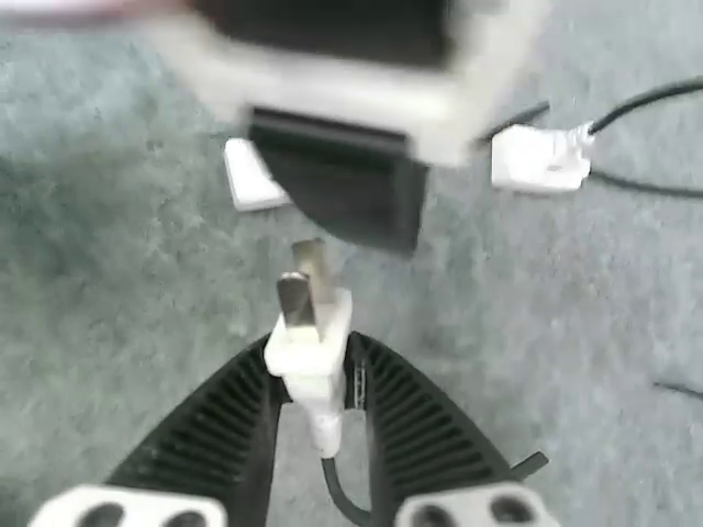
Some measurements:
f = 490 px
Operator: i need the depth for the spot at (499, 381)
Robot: 0.266 meters
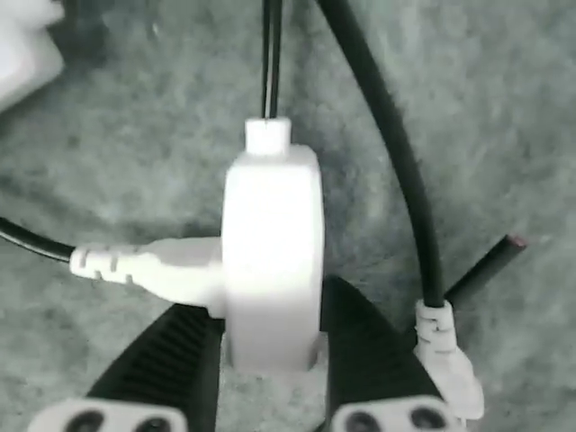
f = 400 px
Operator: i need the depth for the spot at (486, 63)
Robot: 0.089 meters
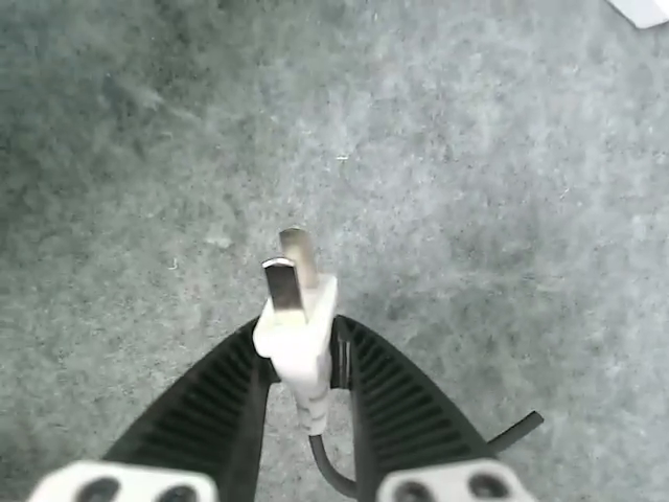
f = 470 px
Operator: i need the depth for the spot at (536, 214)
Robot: 0.196 meters
